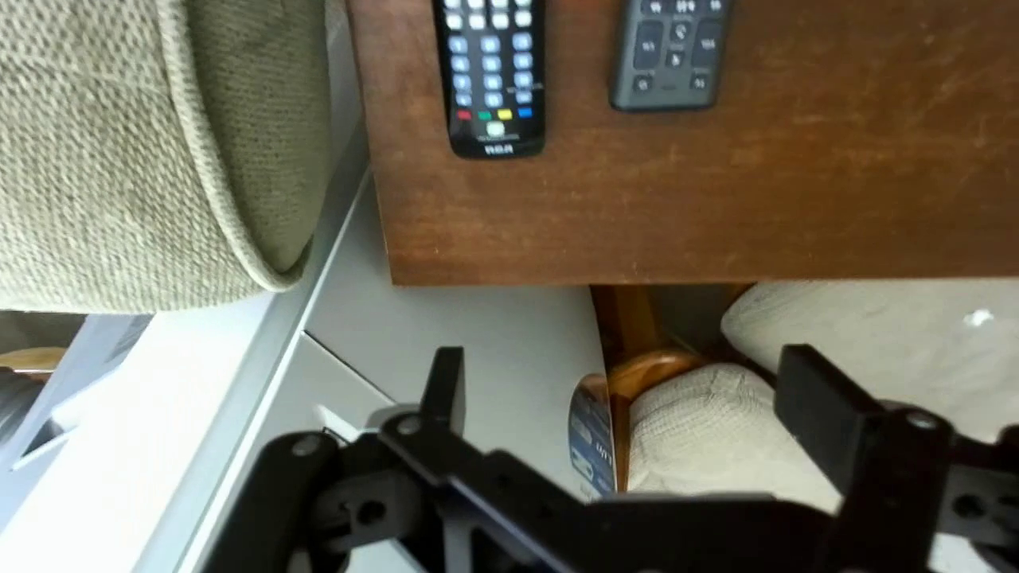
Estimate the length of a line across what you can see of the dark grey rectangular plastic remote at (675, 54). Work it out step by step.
Real span: about 4.7 cm
Opposite edges: (621, 46), (720, 62)
Span in pixels = sqrt((720 - 621)^2 + (62 - 46)^2) = 100 px
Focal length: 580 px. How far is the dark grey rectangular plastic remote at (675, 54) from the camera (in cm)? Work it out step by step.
Depth = focal length * real span / span in pixels = 580 * 4.7 / 100 = 27.3 cm
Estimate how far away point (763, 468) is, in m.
0.750
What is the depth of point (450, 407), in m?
0.126
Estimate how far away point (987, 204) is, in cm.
35.2
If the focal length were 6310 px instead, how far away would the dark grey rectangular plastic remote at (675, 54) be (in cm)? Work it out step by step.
Depth = focal length * real span / span in pixels = 6310 * 4.7 / 100 = 296.6 cm
